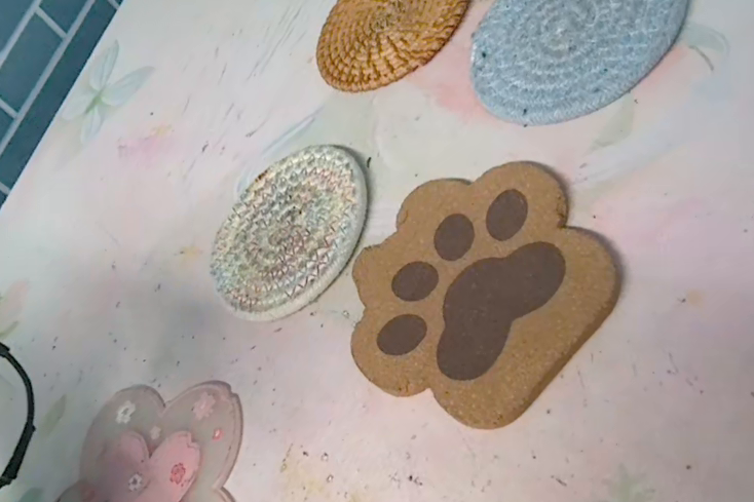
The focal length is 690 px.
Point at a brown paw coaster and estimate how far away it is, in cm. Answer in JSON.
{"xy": [487, 285], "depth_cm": 31.0}
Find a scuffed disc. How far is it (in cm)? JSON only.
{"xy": [582, 25], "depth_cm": 34.3}
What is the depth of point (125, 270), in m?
0.481
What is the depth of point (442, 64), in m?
0.393
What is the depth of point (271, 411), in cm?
35.6
